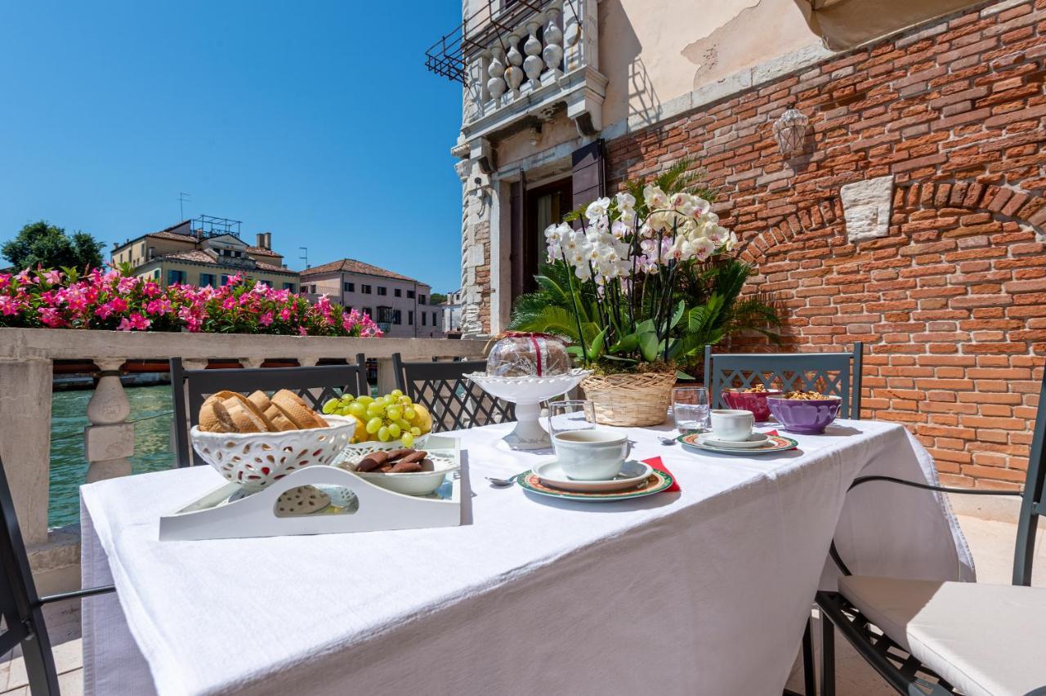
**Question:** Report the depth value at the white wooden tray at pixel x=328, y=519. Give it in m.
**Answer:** 0.704 meters

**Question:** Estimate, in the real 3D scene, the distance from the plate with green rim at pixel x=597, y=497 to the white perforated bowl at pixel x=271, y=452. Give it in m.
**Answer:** 0.418 meters

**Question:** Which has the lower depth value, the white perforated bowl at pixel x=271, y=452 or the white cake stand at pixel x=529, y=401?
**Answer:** the white perforated bowl

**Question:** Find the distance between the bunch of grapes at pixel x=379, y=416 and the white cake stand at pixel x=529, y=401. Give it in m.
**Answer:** 0.347 meters

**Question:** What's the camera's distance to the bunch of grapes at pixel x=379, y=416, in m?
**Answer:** 0.963 meters

